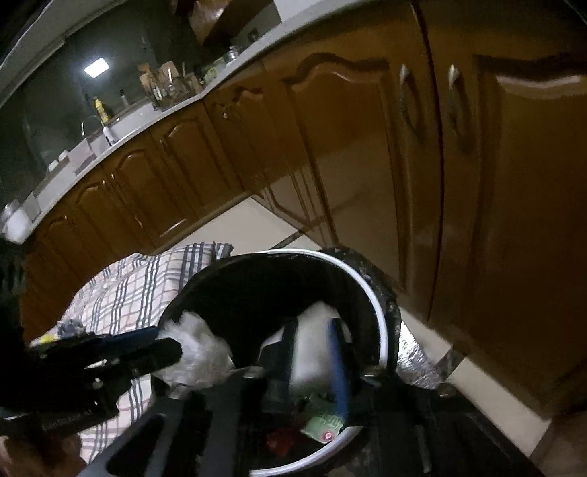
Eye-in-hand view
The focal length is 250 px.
**What depth does the camera see the spot at (303, 267) at? (Unit: mm)**
Approximately 234 mm

**Which one is more distant from the lens: the spot at (135, 81) or the spot at (332, 242)?**
The spot at (135, 81)

**How much farther from the viewer is the spot at (177, 203) than the spot at (442, 105)? (Unit: mm)**
Approximately 1163 mm

